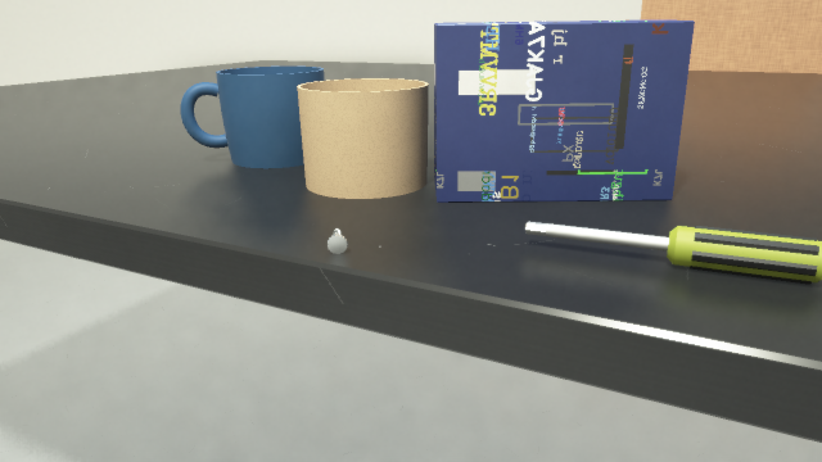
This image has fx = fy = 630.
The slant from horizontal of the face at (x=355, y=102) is 89 degrees.
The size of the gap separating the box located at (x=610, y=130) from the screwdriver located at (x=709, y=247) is 7 centimetres.
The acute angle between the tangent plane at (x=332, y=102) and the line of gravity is 1 degree.
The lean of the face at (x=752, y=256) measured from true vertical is 23 degrees.
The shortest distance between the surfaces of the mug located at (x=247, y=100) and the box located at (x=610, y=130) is 10 centimetres.
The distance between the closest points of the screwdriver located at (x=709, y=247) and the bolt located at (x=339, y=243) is 9 centimetres.
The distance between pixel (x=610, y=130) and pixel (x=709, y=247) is 12 centimetres.
